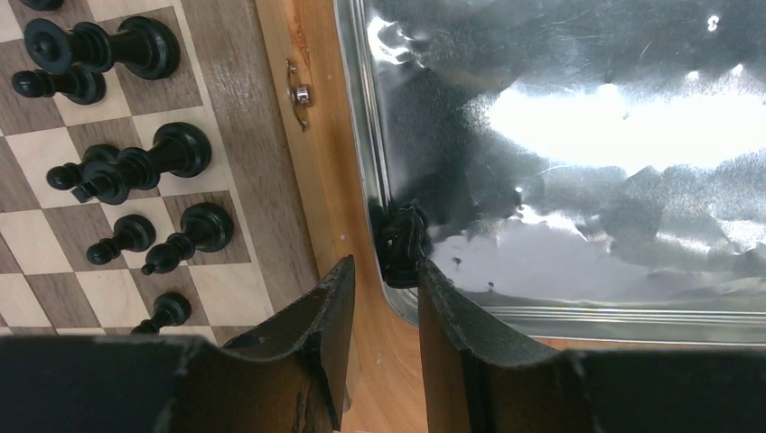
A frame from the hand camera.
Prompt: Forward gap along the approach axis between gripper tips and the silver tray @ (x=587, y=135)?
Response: 27 millimeters

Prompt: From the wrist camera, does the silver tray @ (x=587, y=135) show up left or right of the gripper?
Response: Right

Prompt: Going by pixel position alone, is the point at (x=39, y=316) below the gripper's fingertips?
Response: Yes

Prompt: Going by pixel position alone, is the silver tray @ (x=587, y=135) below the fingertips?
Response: No

